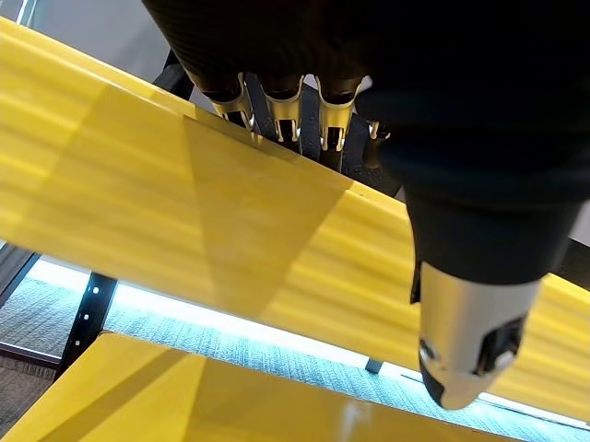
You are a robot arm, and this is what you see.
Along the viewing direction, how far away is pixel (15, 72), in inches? 3.2 inches
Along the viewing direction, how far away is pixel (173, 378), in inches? 16.7 inches
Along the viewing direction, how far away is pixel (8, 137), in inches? 3.5 inches
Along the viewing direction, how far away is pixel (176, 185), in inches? 3.9 inches
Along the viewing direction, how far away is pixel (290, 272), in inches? 4.5 inches
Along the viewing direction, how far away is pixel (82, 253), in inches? 4.1 inches
